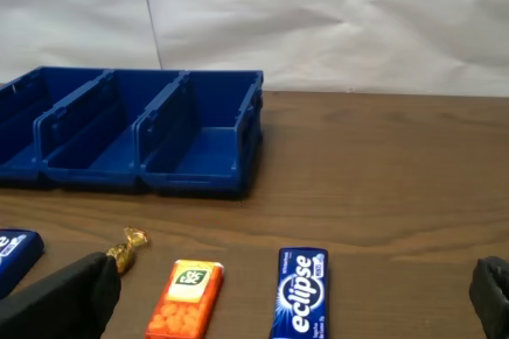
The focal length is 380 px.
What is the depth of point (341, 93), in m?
0.621
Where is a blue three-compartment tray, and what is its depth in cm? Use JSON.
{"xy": [117, 128], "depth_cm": 49.4}
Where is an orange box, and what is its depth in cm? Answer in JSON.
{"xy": [179, 322], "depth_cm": 25.3}
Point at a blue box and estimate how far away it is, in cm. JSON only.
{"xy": [301, 311], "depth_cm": 25.1}
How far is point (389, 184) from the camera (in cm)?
40.9
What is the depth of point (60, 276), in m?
0.077
